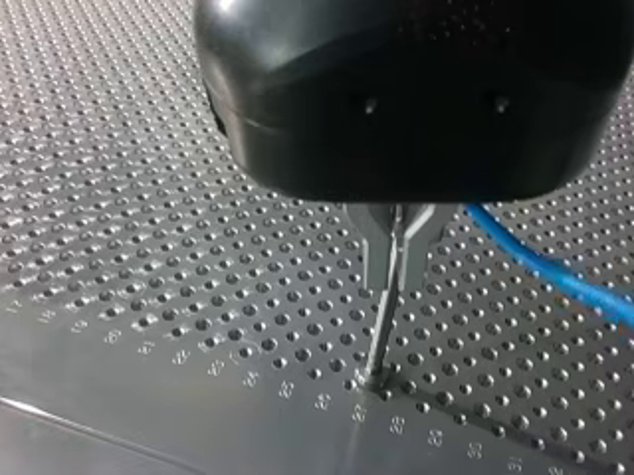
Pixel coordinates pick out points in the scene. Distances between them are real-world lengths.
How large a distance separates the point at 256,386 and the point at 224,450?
3.8 centimetres

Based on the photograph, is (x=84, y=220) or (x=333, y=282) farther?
(x=84, y=220)

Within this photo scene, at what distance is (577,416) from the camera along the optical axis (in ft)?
1.024

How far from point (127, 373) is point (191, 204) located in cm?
14.4

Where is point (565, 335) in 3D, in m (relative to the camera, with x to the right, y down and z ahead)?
(0.150, 0.059, 0.356)

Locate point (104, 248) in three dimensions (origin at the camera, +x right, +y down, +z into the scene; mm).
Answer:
(-133, 7, 386)

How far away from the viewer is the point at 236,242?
39.9cm

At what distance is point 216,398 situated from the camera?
30.7 cm

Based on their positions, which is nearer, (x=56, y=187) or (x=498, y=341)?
(x=498, y=341)

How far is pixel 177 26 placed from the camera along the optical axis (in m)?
0.653

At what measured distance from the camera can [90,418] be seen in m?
0.294

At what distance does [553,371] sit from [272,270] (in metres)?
0.181

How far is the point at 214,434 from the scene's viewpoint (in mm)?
291

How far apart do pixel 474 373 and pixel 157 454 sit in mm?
170

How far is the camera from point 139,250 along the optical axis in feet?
1.270

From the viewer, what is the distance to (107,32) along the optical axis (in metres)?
0.626

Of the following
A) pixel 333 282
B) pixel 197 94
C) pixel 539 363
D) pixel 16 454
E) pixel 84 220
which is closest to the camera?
pixel 16 454

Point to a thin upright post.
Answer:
(377, 343)

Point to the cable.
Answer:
(593, 297)
